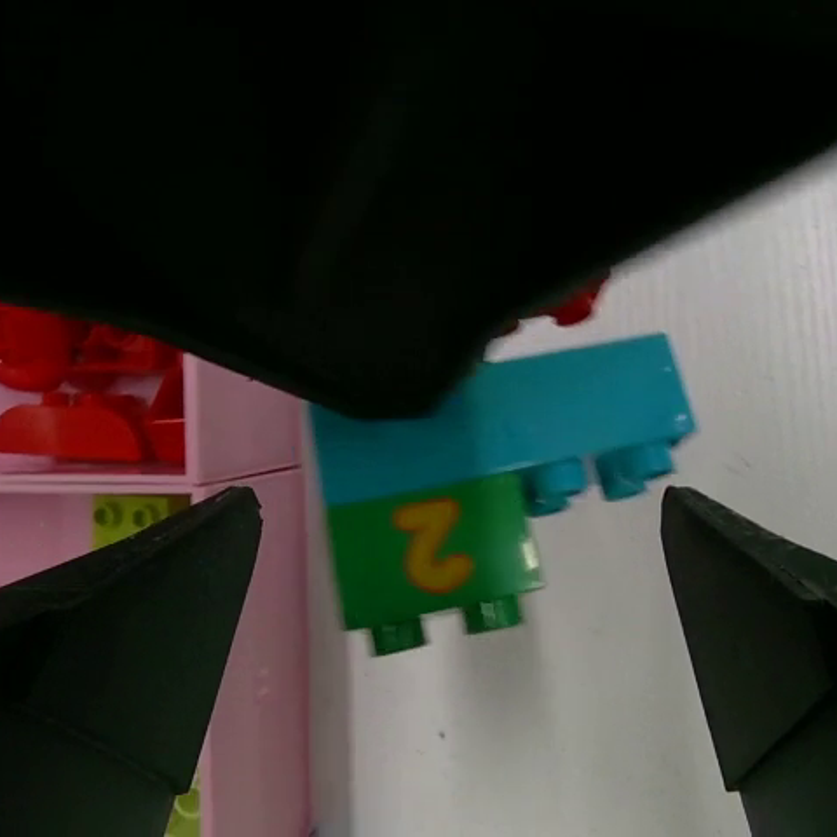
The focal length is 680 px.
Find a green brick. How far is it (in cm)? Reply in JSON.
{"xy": [393, 585], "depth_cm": 10.4}
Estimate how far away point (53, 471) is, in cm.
23.5
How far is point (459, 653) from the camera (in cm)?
26.3
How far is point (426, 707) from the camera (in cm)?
26.6
